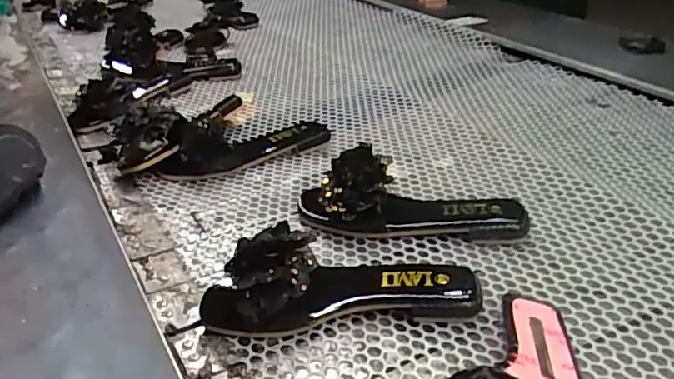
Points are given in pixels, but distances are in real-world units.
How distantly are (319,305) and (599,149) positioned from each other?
51.2 centimetres

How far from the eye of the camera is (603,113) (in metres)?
0.937

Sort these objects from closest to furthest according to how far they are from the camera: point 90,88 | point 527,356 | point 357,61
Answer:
point 527,356, point 90,88, point 357,61

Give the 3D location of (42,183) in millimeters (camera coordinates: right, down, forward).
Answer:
(-370, -8, 726)

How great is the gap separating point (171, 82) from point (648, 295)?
0.870 meters

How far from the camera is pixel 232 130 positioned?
39.00 inches

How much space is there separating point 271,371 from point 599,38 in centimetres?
109.4

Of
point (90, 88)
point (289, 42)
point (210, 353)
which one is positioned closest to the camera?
point (210, 353)

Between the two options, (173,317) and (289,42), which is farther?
(289,42)

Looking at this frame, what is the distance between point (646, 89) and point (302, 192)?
0.614 meters

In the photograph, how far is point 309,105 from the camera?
3.537 feet

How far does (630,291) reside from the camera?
1.844ft

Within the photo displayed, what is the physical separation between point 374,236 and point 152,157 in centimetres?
35.2

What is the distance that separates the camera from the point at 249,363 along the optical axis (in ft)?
1.611

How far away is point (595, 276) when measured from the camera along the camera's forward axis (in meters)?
0.588

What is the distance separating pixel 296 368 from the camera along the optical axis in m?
0.490

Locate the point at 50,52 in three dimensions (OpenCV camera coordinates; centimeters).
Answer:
(-70.4, -33.5, 143.6)

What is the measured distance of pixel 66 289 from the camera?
21.02 inches

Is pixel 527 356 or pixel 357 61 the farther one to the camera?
pixel 357 61

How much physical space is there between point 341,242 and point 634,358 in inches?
11.88

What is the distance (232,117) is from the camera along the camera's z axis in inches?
40.56

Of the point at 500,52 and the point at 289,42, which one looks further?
the point at 289,42

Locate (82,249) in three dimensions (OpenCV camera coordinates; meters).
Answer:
(-0.265, 0.062, 0.599)
